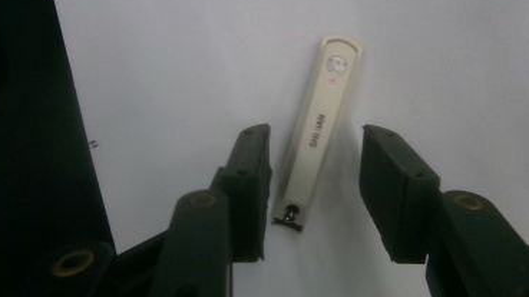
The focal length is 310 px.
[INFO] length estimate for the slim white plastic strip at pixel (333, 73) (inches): 3
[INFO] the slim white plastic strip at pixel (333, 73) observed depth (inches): 5
